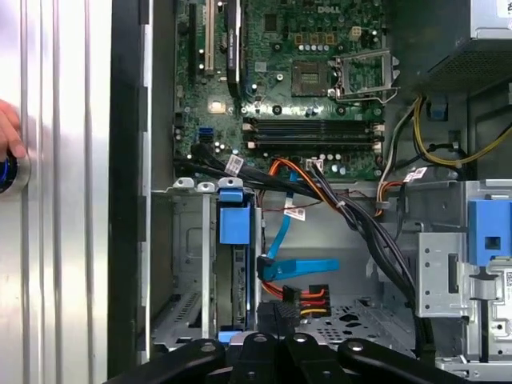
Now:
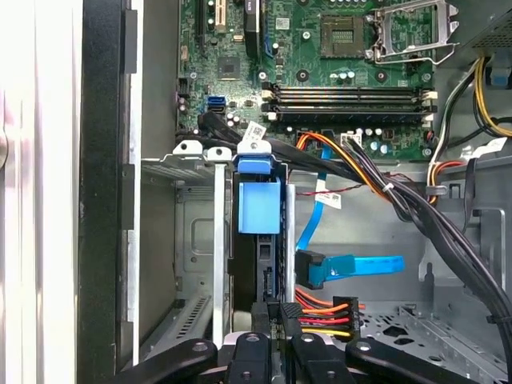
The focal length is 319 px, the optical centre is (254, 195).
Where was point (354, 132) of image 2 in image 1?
[317, 158]
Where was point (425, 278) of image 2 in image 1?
[371, 276]
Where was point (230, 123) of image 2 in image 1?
[217, 150]
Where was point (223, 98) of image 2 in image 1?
[211, 129]
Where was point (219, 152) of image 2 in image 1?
[206, 186]
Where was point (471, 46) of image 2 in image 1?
[410, 89]
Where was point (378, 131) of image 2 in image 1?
[337, 156]
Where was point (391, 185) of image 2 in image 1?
[343, 202]
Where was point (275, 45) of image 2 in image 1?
[254, 85]
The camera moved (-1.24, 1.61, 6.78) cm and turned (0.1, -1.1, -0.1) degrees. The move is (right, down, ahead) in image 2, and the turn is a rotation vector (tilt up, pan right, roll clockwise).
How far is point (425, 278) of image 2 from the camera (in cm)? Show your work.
Match in image 1: (371, 276)
Lens distortion: small
With the camera's turn undone = (371, 276) rotated by (-0.1, 1.1, 0.1) degrees = (378, 277)
Parallax in x = 378 - 425 = -47 px
Pixels from centre = 378 - 254 = 124 px
Depth = (focal length * move right - pixels from centre * move ahead) / parallax = (319 * (-1.24) - 124 * 6.78) / (-47) = (-395.56 - 840.72) / (-47) = -1236.28 / (-47) = 26.3 cm
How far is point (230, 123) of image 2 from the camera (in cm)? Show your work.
Match in image 1: (217, 150)
Lens distortion: small
With the camera's turn undone = (217, 150) rotated by (-0.1, 1.1, 0.1) degrees = (223, 151)
Parallax in y = 151 - 123 = 28 px
Pixels from centre = 151 - 195 = -44 px
Depth = (focal length * move down - pixels from centre * move ahead) / parallax = (319 * 1.61 - (-44) * 6.78) / 28 = (513.59 - (-298.32)) / 28 = 811.91 / 28 = 29.0 cm
